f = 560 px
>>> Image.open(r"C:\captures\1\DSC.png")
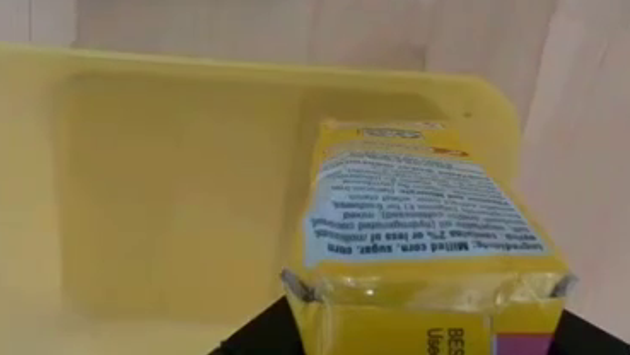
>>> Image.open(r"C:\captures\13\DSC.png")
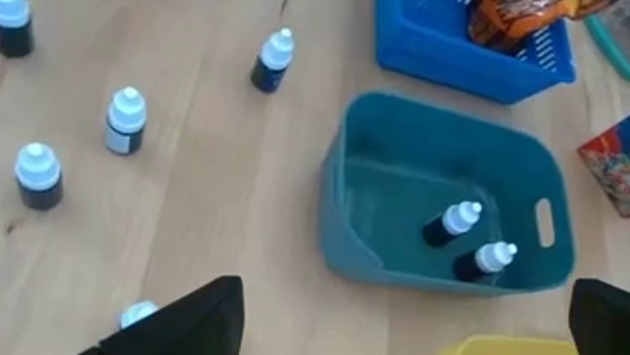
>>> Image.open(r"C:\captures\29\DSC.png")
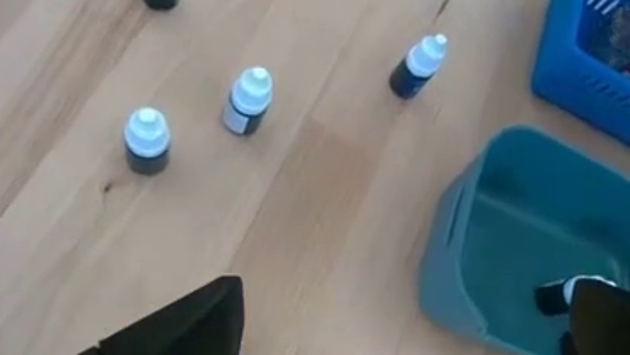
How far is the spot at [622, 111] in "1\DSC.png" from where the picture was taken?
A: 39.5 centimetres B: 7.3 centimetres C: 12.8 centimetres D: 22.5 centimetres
D
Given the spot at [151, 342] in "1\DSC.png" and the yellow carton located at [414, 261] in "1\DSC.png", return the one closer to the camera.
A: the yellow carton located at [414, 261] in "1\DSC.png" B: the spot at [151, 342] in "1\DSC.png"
A
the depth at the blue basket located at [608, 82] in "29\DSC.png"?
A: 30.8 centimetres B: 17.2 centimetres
A
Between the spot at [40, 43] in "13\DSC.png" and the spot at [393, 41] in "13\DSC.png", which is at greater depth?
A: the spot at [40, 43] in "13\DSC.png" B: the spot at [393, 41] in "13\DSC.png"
B
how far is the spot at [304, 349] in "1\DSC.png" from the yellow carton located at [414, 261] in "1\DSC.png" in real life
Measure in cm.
1.9 centimetres
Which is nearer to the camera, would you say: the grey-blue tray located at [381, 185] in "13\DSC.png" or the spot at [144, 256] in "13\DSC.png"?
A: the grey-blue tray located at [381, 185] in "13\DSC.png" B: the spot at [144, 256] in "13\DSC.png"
B
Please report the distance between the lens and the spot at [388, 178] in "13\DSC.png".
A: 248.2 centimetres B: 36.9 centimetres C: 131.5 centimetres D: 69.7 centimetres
B
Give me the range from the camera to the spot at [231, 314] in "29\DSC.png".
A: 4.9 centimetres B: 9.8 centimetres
B
